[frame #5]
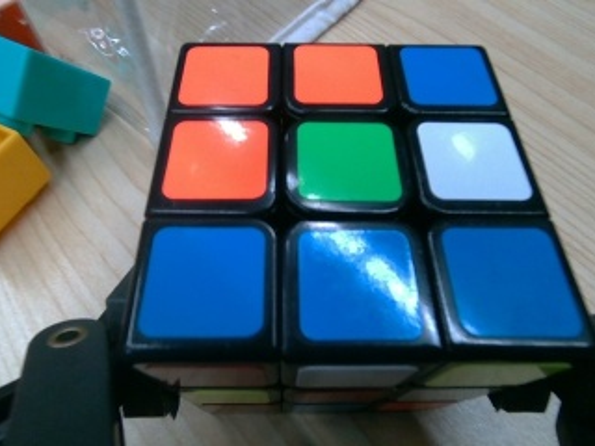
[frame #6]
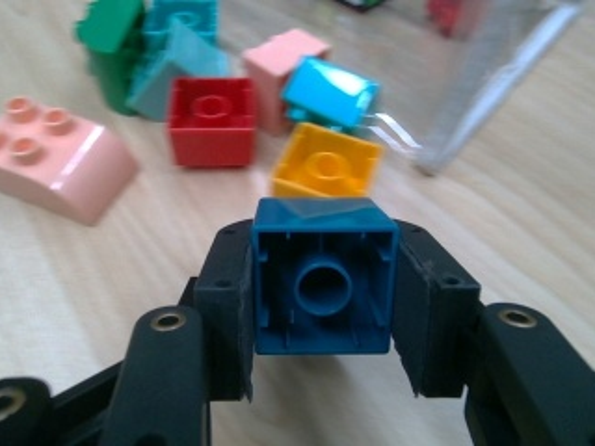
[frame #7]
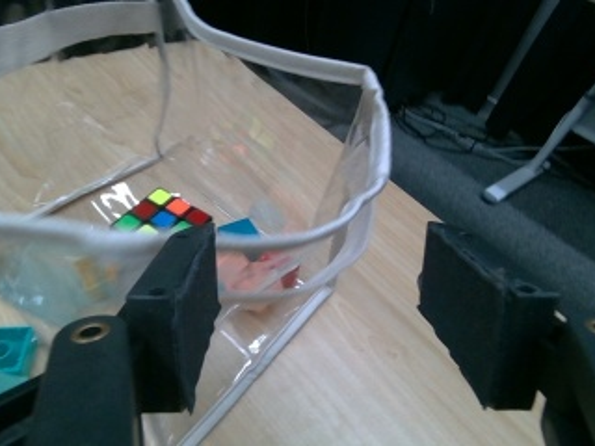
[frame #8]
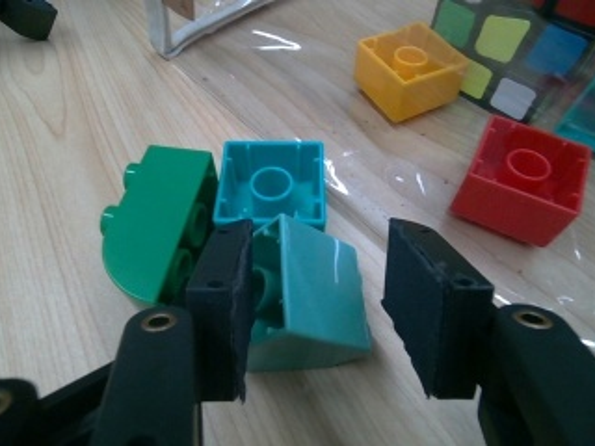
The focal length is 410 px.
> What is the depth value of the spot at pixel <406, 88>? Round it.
0.15 m
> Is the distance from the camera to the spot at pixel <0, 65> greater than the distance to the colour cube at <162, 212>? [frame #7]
no
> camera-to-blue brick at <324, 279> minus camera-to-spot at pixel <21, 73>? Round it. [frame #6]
-0.10 m
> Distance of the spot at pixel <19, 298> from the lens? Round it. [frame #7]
0.30 m
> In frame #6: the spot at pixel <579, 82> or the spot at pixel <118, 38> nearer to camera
the spot at pixel <118, 38>
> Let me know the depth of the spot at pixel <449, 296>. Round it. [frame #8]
0.07 m
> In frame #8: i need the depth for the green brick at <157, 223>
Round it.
0.10 m
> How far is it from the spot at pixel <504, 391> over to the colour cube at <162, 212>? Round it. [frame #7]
0.29 m
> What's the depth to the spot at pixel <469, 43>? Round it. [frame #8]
0.16 m
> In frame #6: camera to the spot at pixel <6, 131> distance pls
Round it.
0.14 m
